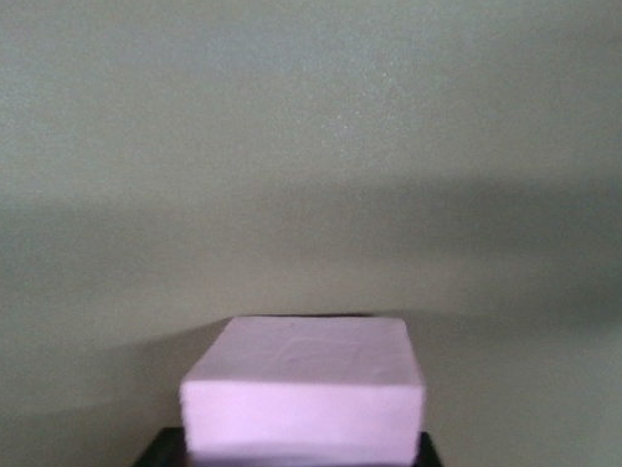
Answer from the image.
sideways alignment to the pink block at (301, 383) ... 4 mm right.
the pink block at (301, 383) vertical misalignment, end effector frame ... 38 mm up.
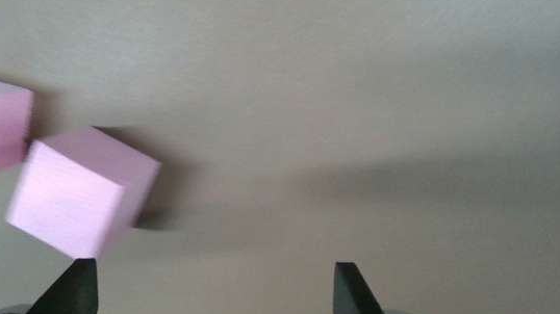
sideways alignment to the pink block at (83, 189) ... 85 mm left.
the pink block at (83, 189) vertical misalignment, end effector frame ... 19 mm up.
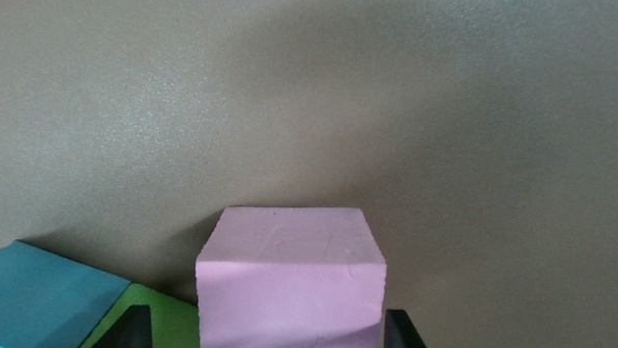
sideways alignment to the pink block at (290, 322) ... 9 mm right.
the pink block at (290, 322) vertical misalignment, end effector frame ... 16 mm up.
